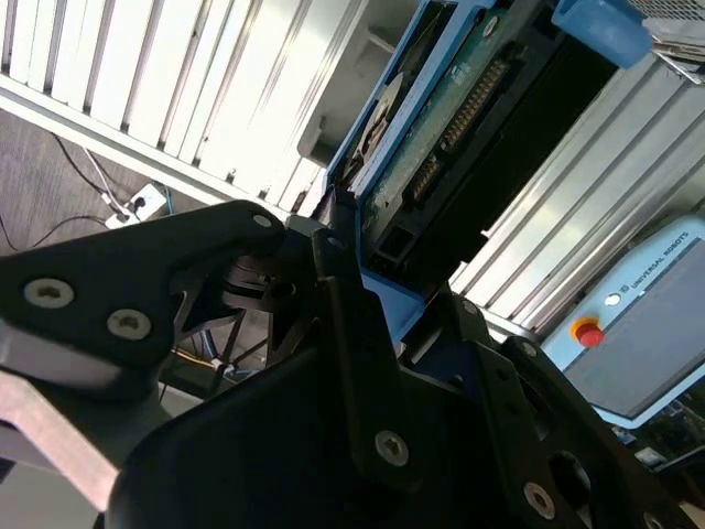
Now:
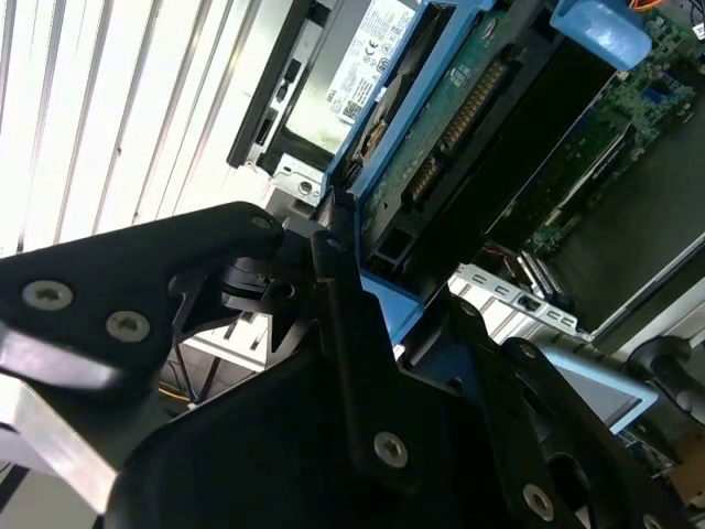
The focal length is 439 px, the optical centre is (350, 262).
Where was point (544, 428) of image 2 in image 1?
on the gripper
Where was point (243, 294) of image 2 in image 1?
on the gripper
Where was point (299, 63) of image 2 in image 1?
out of view
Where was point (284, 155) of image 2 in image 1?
out of view
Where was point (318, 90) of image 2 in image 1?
out of view
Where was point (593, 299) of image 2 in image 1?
out of view
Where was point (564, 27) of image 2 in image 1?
moved
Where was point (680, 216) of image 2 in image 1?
out of view
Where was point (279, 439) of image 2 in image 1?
on the gripper
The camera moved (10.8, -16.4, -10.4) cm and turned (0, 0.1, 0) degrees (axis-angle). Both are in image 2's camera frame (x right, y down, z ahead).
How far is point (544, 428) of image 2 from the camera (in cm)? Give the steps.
Match in image 1: it moves with the camera, so can't triangulate
Depth by eye ~ 10.3 cm
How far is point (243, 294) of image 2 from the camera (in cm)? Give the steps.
Match in image 1: it moves with the camera, so can't triangulate
Depth by eye ~ 10.6 cm
